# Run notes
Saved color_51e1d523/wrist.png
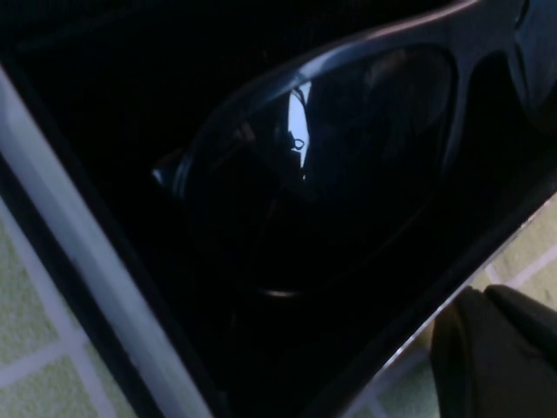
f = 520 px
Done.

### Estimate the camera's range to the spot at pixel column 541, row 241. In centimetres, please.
14 cm

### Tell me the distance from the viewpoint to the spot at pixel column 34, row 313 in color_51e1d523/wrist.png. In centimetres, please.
9 cm

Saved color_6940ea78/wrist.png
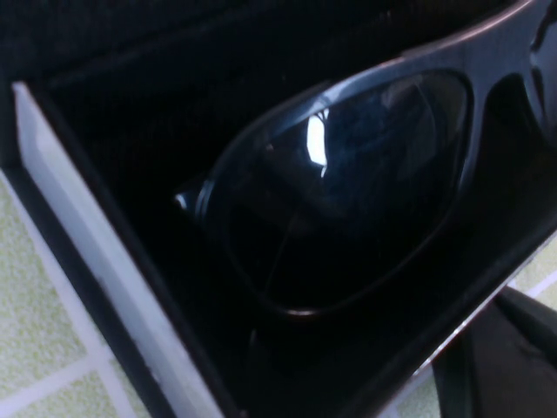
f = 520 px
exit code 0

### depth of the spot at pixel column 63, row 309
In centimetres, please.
10 cm

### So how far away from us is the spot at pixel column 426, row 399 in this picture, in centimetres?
12 cm

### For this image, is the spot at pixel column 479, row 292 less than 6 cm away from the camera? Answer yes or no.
no

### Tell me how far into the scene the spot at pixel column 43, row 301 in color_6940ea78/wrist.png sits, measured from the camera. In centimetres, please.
10 cm

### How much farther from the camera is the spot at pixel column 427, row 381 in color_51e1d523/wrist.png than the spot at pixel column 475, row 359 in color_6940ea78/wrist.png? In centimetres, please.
4 cm

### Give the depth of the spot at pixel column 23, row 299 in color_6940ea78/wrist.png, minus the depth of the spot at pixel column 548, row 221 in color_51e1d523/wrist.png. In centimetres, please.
-5 cm

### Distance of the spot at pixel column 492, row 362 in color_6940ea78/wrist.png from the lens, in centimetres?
8 cm

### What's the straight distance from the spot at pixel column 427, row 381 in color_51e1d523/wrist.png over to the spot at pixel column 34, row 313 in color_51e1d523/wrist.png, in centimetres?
8 cm

